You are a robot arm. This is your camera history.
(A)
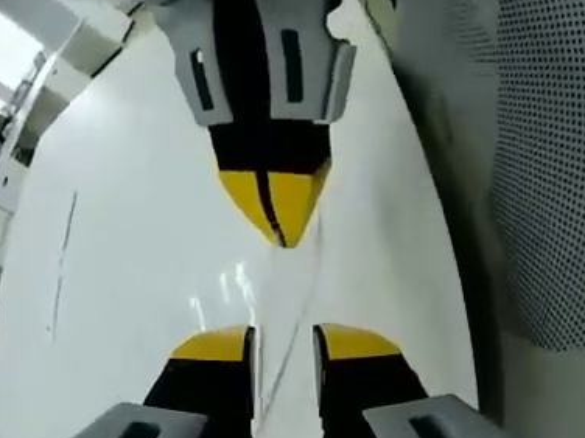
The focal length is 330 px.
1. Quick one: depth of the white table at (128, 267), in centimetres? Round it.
36
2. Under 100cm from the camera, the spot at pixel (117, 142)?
yes
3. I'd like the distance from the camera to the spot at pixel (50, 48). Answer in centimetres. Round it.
297
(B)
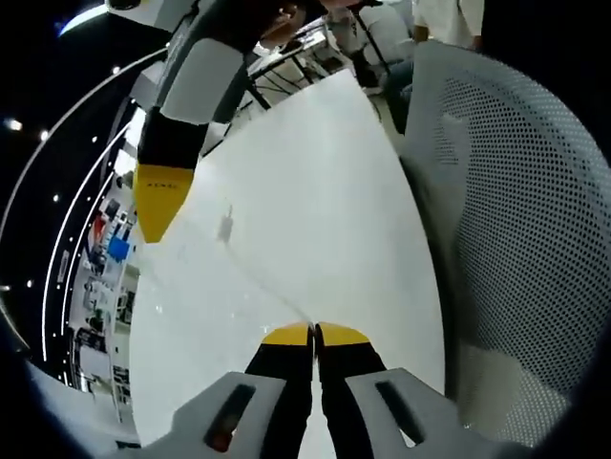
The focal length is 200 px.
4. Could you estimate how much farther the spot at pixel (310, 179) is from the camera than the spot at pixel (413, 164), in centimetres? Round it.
10
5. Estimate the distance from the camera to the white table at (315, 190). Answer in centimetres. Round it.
31
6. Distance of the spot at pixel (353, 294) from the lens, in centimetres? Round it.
21
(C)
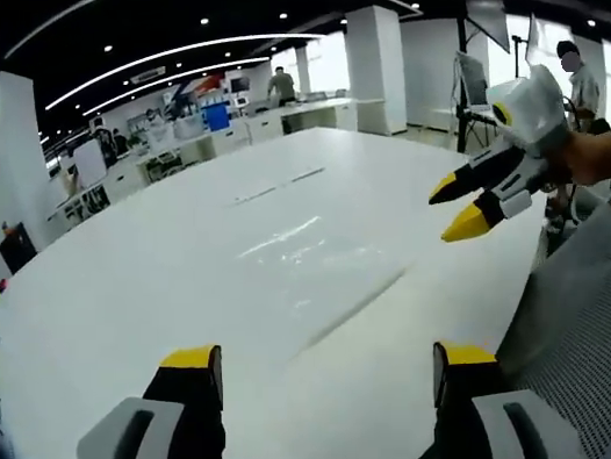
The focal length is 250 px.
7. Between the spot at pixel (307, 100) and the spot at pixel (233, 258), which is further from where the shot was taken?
spot at pixel (307, 100)
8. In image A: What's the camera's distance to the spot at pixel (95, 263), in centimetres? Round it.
41
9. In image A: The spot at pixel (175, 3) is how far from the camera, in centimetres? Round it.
11
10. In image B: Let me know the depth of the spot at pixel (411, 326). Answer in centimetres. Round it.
16
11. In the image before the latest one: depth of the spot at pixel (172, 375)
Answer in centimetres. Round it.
30
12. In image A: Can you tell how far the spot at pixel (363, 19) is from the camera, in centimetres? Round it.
30
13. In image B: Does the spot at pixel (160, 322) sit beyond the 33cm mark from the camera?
yes
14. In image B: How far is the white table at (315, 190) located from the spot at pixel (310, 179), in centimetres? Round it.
3
